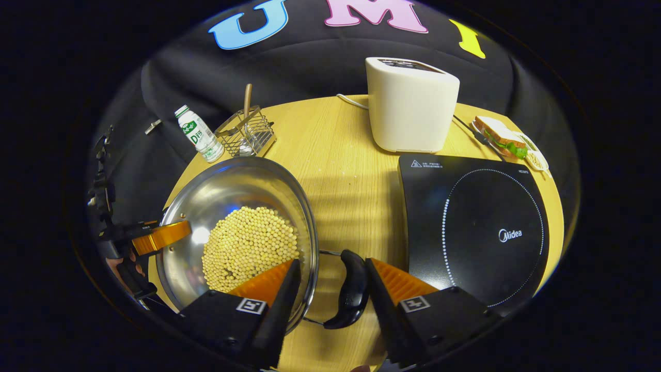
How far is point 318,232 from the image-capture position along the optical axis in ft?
0.714

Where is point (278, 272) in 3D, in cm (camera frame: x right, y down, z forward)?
(-4.2, 7.4, 11.3)

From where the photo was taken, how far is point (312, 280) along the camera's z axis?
0.107 metres

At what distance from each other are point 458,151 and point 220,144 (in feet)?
1.874

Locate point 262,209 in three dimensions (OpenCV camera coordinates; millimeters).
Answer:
(-96, 31, 222)

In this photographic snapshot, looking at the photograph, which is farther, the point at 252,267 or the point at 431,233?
the point at 252,267

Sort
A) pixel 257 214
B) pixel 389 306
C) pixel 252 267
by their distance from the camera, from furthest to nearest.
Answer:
pixel 257 214 > pixel 252 267 > pixel 389 306

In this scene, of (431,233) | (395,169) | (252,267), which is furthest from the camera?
(395,169)

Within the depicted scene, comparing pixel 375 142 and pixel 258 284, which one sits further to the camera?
pixel 375 142

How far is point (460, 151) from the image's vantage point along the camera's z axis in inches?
10.06

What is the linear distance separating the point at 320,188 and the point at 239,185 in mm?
126

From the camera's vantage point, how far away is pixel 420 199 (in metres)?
0.163

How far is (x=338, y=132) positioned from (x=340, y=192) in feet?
0.580

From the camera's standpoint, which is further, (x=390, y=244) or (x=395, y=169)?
(x=395, y=169)

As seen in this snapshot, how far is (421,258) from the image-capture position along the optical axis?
127 millimetres

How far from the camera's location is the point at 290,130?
394 millimetres

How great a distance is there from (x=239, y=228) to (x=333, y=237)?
136 millimetres

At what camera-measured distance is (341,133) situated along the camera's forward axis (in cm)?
34.3

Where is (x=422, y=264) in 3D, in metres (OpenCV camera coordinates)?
(0.085, 0.078, 0.124)

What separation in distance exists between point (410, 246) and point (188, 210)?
0.316 m

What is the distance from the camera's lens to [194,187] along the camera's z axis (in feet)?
0.670

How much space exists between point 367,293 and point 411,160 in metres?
0.179

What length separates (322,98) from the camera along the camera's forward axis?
493 millimetres
